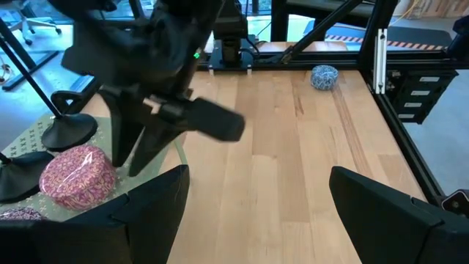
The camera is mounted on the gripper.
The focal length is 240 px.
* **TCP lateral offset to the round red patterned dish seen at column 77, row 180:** left 0.166 m
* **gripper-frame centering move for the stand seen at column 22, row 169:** left 0.252 m; down 0.072 m
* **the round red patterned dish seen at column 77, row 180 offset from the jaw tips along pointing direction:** 0.103 m
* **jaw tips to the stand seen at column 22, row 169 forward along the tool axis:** 0.137 m
